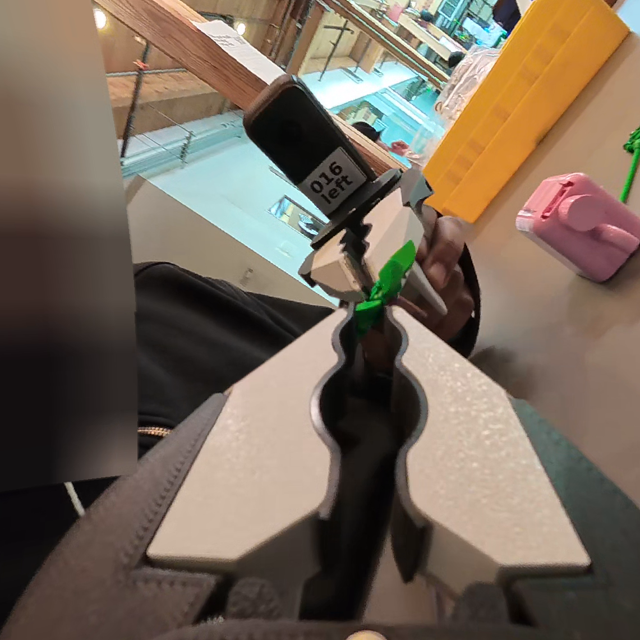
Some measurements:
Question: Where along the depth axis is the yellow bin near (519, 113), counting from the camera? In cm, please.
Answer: 53.6

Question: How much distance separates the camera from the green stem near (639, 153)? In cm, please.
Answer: 26.4

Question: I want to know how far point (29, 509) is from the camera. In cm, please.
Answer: 25.0

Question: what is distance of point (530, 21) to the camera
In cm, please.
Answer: 49.3

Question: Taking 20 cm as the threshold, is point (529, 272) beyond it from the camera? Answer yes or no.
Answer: Yes.

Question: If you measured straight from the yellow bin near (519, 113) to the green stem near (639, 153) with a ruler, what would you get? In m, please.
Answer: 0.311

